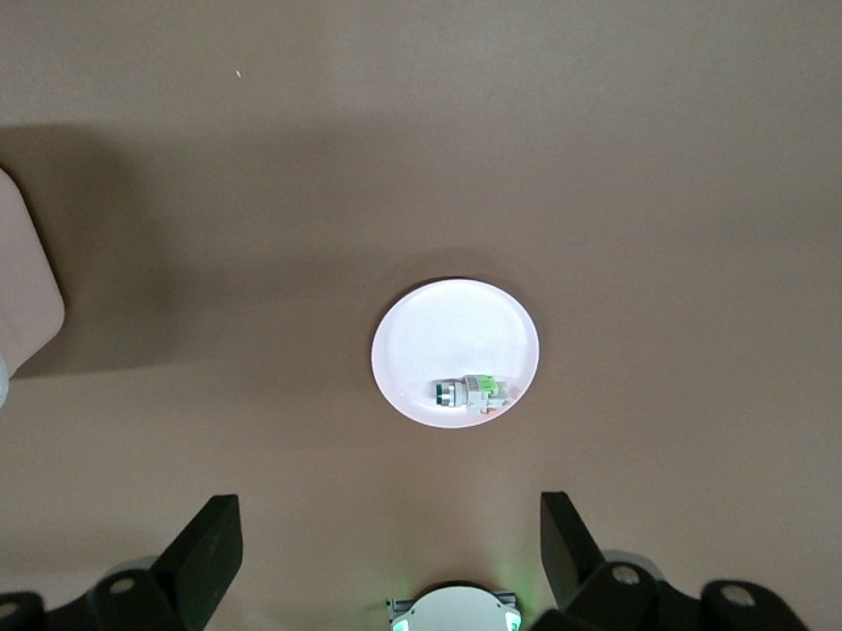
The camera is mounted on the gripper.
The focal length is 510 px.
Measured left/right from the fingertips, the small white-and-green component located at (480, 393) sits 3.1 in to the right.
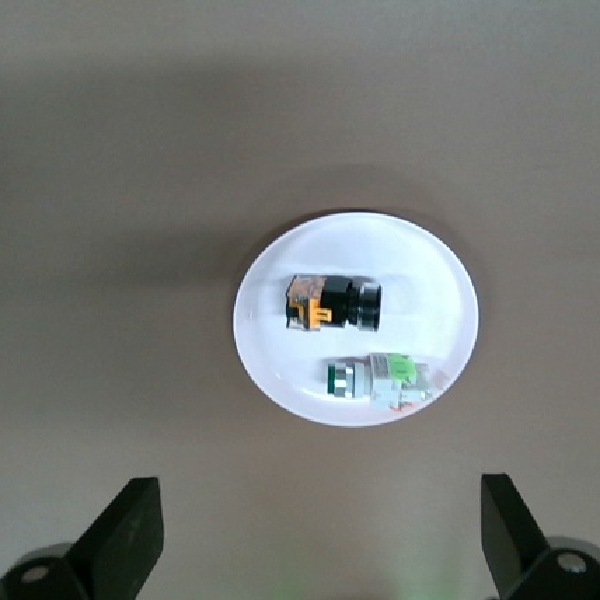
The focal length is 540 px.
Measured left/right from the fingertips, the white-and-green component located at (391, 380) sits 1.6 in to the right.
